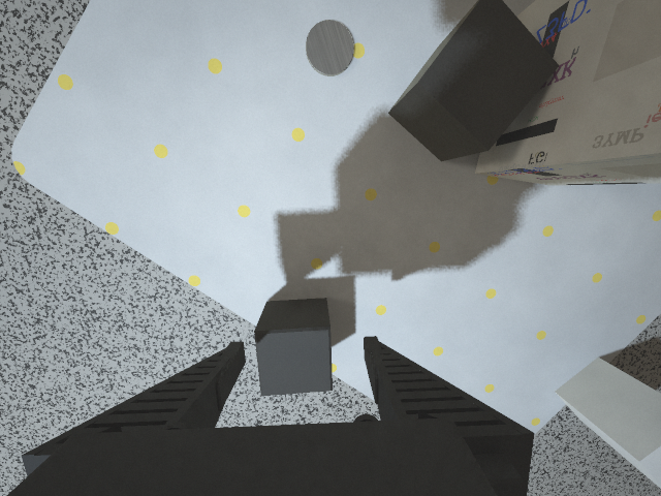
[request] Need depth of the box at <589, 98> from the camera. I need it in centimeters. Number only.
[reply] 8.5
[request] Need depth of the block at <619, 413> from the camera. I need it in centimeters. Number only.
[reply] 14.8
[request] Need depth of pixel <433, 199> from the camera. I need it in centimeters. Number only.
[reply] 14.3
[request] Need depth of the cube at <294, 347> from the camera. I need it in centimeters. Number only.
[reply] 11.8
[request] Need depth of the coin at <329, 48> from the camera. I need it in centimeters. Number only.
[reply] 12.1
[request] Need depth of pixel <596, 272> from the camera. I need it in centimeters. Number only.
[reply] 15.9
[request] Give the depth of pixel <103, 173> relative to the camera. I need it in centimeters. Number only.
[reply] 12.8
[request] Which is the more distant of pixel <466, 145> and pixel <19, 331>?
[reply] pixel <19, 331>
